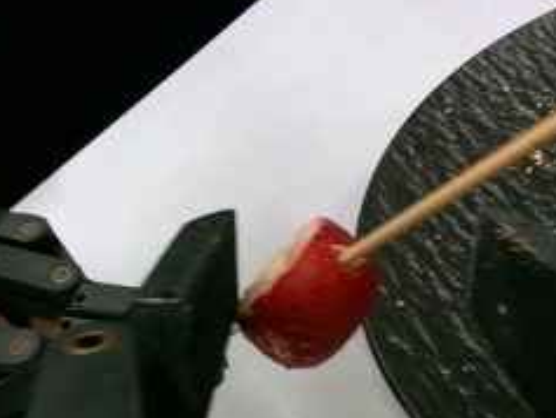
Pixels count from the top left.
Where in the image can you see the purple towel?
No purple towel visible.
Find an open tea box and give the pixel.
No open tea box visible.
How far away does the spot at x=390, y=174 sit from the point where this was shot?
Approx. 20 centimetres.
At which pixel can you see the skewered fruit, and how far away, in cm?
x=310, y=306, 9 centimetres
